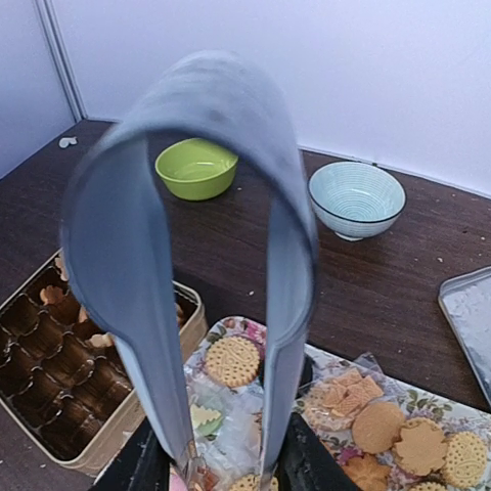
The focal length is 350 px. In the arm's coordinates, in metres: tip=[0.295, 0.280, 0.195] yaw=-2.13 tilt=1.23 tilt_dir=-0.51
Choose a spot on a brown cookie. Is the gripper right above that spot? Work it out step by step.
Brown cookie: at (420, 452)
Going straight down, the gripper lands at: (254, 490)
Gap right in the image: about 0.128 m
Gap up in the image: about 0.005 m
Image right, in the arm's axes = (cos(yaw), sin(yaw)) = (cos(-2.13), sin(-2.13)) = (-0.531, -0.848)
Image up, in the arm's axes = (-sin(yaw), cos(yaw)) = (0.848, -0.531)
Move = gap right * image right + gap up * image up = 0.128 * (-0.531, -0.848) + 0.005 * (0.848, -0.531) = (-0.064, -0.111) m
Goal = tip + move = (0.295, 0.280) + (-0.064, -0.111) = (0.231, 0.169) m
Length of the move = sqrt((-0.064)^2 + (-0.111)^2) = 0.128 m
Lined up (within 0.02 m)? 0.128 >= 0.02, so no
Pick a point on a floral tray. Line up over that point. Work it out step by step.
Floral tray: at (231, 449)
Going straight down, the gripper lands at: (254, 490)
Gap right in the image: about -0.015 m
Gap up in the image: about 0.033 m
Image right, in the arm's axes = (cos(yaw), sin(yaw)) = (cos(-2.13), sin(-2.13)) = (-0.531, -0.848)
Image up, in the arm's axes = (-sin(yaw), cos(yaw)) = (0.848, -0.531)
Move = gap right * image right + gap up * image up = -0.015 * (-0.531, -0.848) + 0.033 * (0.848, -0.531) = (0.036, -0.005) m
Goal = tip + move = (0.295, 0.280) + (0.036, -0.005) = (0.331, 0.275) m
Length of the move = sqrt(0.036^2 + (-0.005)^2) = 0.036 m
Already lined up (within 0.02 m)? 0.036 >= 0.02, so no
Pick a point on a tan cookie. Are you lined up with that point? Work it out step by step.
Tan cookie: at (377, 425)
Going straight down, the gripper lands at: (254, 490)
Gap right in the image: about 0.099 m
Gap up in the image: about 0.036 m
Image right, in the arm's axes = (cos(yaw), sin(yaw)) = (cos(-2.13), sin(-2.13)) = (-0.531, -0.848)
Image up, in the arm's axes = (-sin(yaw), cos(yaw)) = (0.848, -0.531)
Move = gap right * image right + gap up * image up = 0.099 * (-0.531, -0.848) + 0.036 * (0.848, -0.531) = (-0.022, -0.103) m
Goal = tip + move = (0.295, 0.280) + (-0.022, -0.103) = (0.273, 0.177) m
Length of the move = sqrt((-0.022)^2 + (-0.103)^2) = 0.105 m
Lined up (within 0.02 m)? 0.105 >= 0.02, so no
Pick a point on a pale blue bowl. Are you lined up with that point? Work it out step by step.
Pale blue bowl: at (359, 199)
Going straight down, the gripper lands at: (254, 490)
Gap right in the image: about 0.151 m
Gap up in the image: about 0.295 m
Image right, in the arm's axes = (cos(yaw), sin(yaw)) = (cos(-2.13), sin(-2.13)) = (-0.531, -0.848)
Image up, in the arm's axes = (-sin(yaw), cos(yaw)) = (0.848, -0.531)
Move = gap right * image right + gap up * image up = 0.151 * (-0.531, -0.848) + 0.295 * (0.848, -0.531) = (0.170, -0.285) m
Goal = tip + move = (0.295, 0.280) + (0.170, -0.285) = (0.465, -0.005) m
Length of the move = sqrt(0.170^2 + (-0.285)^2) = 0.332 m
Lined up (within 0.02 m)? 0.332 >= 0.02, so no
